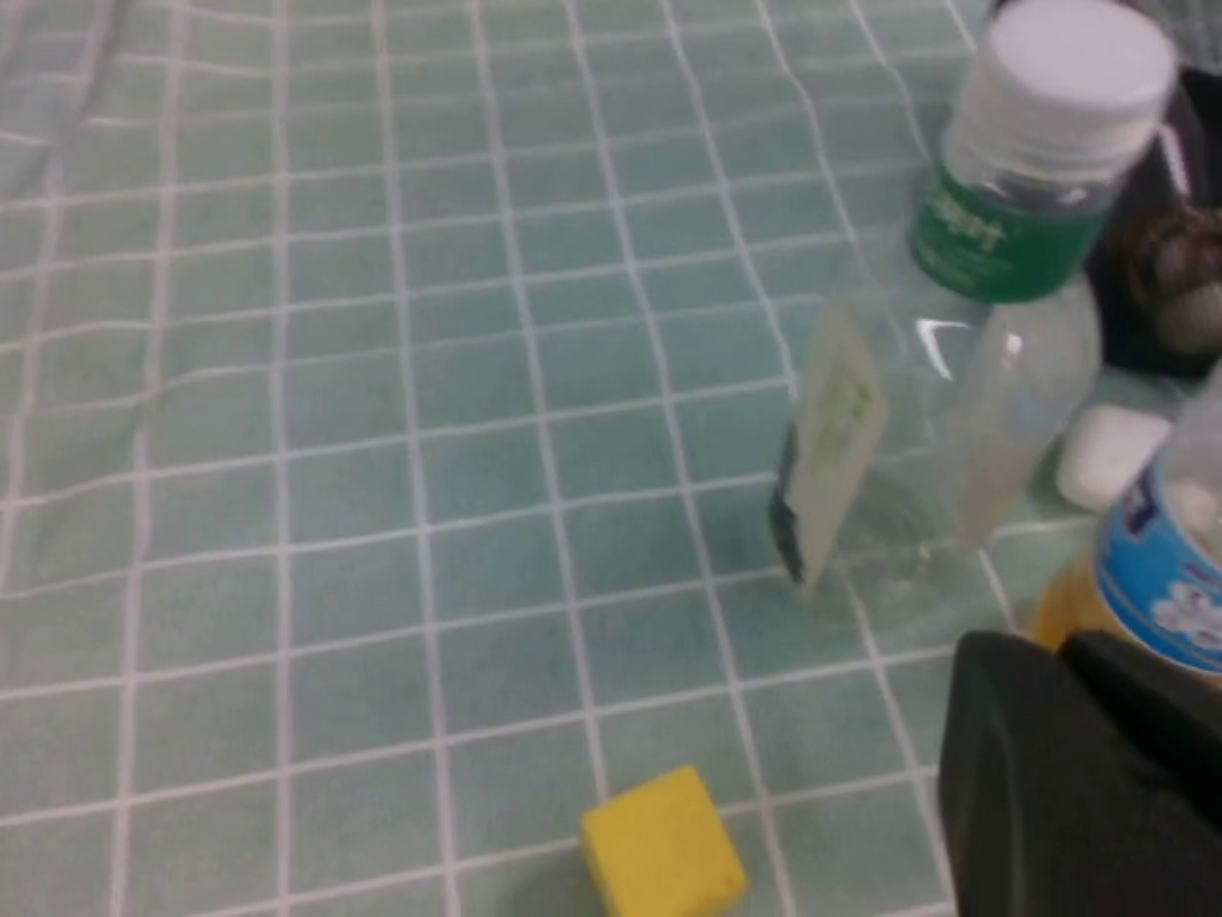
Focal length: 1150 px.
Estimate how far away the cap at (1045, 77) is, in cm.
22.6
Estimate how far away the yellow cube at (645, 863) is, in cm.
30.0
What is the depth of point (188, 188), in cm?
50.3
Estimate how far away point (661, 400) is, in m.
0.435
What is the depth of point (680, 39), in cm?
56.4
